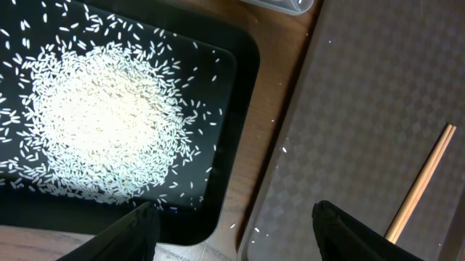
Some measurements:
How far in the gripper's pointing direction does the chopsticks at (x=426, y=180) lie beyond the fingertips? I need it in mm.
170 mm in the pointing direction.
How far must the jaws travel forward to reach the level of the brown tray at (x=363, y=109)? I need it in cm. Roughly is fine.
18 cm.
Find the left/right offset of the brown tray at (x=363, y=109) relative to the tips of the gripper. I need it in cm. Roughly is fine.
Approximately 15 cm right.
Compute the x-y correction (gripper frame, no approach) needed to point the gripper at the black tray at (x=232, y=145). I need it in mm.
It's 1 mm left and 35 mm down.
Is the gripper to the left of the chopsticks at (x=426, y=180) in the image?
Yes.
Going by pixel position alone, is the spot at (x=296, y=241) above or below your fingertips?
In the photo, the spot at (x=296, y=241) is below the fingertips.
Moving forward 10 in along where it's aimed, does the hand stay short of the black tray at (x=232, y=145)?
No.
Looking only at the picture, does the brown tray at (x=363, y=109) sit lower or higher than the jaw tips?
In the picture, the brown tray at (x=363, y=109) appears higher than the jaw tips.
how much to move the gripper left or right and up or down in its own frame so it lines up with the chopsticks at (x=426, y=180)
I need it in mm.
Go 246 mm right and 117 mm down.
